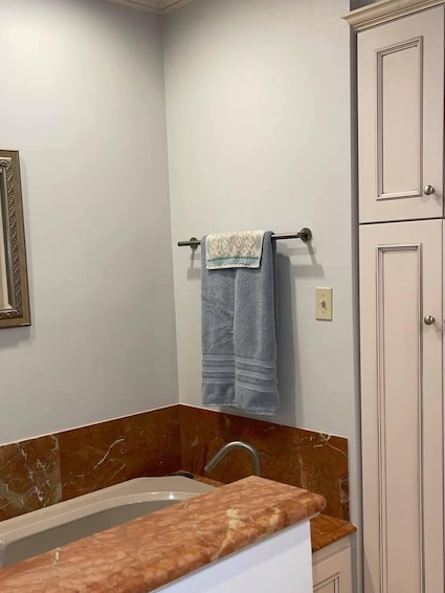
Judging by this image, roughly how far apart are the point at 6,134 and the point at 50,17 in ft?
1.54

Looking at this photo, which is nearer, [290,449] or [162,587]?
[162,587]

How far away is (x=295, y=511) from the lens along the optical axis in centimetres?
123

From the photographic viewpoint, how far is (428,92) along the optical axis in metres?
2.04

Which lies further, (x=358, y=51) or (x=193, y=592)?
(x=358, y=51)

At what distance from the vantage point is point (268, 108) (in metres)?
2.49

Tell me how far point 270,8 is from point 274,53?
0.50 feet

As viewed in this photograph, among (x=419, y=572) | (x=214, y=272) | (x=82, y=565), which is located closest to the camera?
(x=82, y=565)

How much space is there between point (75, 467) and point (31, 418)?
271 mm

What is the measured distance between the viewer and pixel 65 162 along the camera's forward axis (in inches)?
100

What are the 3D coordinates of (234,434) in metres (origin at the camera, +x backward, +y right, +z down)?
(-2.71, 0.05, 0.54)

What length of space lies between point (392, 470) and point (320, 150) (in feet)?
3.52

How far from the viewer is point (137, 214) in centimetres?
279

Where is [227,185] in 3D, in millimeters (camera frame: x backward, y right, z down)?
(-2664, 19, -418)

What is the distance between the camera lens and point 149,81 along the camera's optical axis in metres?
2.83

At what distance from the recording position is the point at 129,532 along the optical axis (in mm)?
1145

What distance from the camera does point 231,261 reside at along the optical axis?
253cm

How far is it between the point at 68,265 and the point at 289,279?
0.82 m

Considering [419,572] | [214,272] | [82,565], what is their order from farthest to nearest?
[214,272], [419,572], [82,565]

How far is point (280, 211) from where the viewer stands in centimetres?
248

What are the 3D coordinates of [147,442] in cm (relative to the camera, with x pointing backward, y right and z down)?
(-282, -31, 60)

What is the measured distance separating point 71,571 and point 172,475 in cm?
191

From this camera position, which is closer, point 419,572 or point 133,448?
point 419,572
